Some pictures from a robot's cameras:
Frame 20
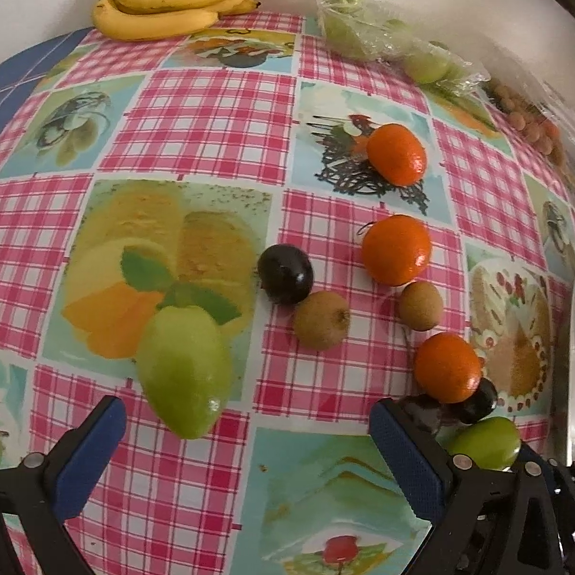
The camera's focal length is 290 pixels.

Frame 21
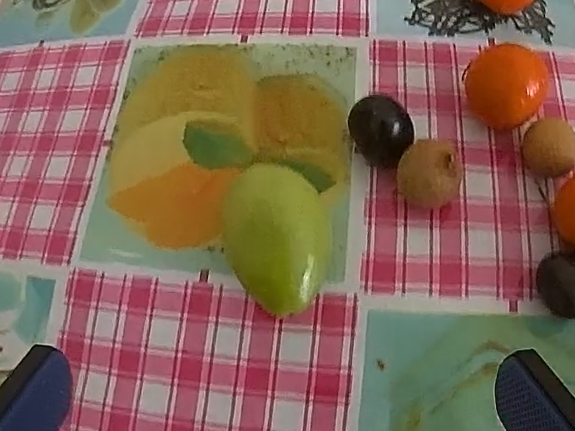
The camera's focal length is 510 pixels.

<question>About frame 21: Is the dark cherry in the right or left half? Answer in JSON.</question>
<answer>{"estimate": "right"}</answer>
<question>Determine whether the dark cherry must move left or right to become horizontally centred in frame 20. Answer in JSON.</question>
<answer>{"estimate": "left"}</answer>
